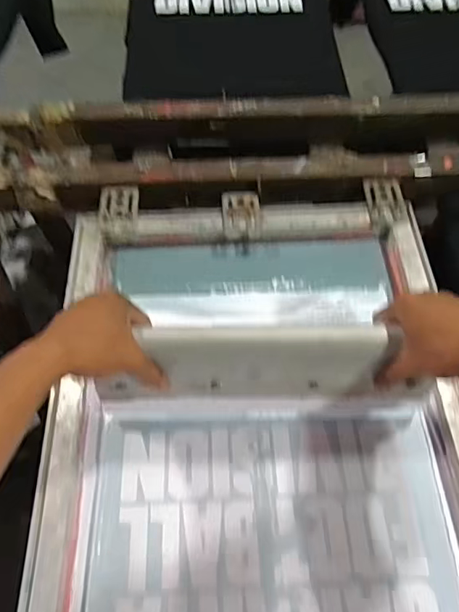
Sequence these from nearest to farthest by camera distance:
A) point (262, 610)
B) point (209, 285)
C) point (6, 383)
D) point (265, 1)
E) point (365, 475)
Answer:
point (6, 383) < point (262, 610) < point (365, 475) < point (209, 285) < point (265, 1)

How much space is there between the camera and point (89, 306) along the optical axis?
42.2 cm

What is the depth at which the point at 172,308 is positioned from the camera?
64.3cm

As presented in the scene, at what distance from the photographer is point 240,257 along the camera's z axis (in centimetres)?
67.7

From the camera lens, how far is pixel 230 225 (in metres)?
0.687

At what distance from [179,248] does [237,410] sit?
23.6 centimetres

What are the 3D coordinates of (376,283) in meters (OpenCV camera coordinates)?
(0.196, -0.030, 0.663)

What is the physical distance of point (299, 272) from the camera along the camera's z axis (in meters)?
0.670

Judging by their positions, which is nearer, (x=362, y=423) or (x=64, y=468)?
(x=64, y=468)

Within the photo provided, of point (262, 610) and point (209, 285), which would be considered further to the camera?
point (209, 285)

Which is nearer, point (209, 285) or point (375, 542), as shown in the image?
point (375, 542)

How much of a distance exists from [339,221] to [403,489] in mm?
350

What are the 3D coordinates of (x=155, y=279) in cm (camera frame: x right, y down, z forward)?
(-9.8, -3.5, 66.1)

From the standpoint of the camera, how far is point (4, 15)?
3.467 ft

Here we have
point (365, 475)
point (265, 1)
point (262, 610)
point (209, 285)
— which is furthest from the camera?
point (265, 1)

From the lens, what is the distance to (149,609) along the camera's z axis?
0.470 m

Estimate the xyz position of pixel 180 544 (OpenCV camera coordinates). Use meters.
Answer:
(-0.049, 0.238, 0.500)

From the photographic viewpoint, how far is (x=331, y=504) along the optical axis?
1.702 feet

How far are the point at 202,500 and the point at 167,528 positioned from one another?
0.142 ft

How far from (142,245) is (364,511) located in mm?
421

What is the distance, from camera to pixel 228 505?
20.44 inches

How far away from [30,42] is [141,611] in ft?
4.027

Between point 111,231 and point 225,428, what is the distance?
1.018ft
